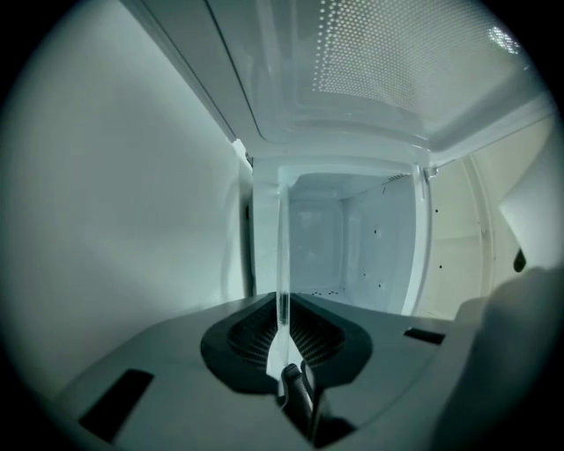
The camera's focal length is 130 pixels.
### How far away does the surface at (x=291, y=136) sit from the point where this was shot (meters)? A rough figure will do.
0.09 m.

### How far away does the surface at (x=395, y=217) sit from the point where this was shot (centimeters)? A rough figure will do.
16 cm.

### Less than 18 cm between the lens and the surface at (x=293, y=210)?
No.

